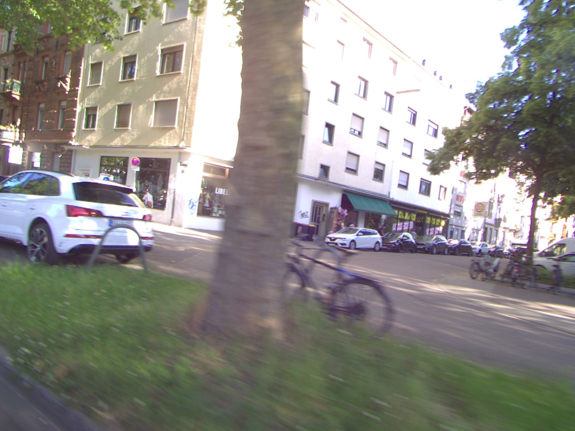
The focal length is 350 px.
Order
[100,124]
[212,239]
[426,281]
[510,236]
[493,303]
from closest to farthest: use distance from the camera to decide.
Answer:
[493,303] < [426,281] < [212,239] < [100,124] < [510,236]

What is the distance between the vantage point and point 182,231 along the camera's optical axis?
58.5 feet

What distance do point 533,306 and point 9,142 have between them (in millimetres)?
36454

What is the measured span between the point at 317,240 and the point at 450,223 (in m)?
22.1

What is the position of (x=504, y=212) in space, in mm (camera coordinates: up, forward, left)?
(441, 52470, -32558)

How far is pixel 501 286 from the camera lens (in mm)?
12656

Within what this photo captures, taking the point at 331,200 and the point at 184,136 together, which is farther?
the point at 331,200

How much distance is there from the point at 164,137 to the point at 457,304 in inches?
675

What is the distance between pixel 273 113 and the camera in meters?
2.94

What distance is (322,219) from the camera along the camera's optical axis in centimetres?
2612

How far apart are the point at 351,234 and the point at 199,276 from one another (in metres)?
15.6

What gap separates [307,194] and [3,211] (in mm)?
19223

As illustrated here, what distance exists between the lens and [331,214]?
25764 mm

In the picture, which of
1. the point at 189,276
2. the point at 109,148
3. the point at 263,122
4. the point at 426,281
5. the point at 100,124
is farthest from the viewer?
the point at 100,124

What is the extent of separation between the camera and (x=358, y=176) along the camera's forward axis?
92.6 feet

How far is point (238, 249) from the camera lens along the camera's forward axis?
117 inches

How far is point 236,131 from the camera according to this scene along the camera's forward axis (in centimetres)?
309

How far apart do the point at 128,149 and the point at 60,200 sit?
1604 cm

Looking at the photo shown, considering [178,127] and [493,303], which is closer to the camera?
[493,303]

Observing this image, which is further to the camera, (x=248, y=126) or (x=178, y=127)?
(x=178, y=127)

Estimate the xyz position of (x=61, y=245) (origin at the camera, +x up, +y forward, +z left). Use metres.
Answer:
(-0.47, 5.80, 3.64)

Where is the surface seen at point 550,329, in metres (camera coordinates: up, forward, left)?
(-2.21, 6.99, -5.32)

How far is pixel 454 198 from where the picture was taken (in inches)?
1578
